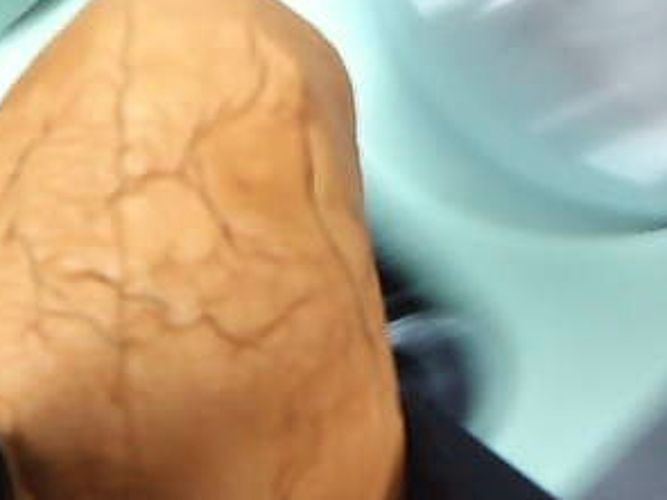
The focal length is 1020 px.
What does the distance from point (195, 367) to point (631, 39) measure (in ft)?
0.364

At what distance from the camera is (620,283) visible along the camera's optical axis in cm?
27.5

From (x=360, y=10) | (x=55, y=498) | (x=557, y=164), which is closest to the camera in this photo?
(x=55, y=498)

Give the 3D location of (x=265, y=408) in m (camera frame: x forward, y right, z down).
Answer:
(0.108, -0.007, 0.017)

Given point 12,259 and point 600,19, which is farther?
point 600,19

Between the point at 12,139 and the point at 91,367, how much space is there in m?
0.031

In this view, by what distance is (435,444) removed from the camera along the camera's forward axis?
0.361 ft

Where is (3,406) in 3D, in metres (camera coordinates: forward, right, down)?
(0.110, -0.036, 0.017)

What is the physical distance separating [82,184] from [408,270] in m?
0.161

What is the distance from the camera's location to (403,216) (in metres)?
0.267

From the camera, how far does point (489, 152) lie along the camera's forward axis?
0.248 m

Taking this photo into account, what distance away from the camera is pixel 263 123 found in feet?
0.377

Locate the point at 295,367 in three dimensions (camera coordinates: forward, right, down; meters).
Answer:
(0.109, -0.004, 0.012)

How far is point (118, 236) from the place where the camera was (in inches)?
4.31

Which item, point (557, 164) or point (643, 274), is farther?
point (643, 274)

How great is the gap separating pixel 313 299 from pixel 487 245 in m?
0.163

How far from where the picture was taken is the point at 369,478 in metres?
0.113

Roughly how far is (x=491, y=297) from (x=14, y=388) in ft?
0.582

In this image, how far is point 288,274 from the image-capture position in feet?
0.365

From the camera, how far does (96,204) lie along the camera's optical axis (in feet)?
0.363

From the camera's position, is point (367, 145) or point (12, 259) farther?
point (367, 145)

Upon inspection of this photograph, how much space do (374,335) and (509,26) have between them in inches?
3.53

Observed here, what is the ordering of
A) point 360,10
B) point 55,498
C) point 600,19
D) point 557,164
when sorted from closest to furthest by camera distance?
point 55,498
point 600,19
point 557,164
point 360,10
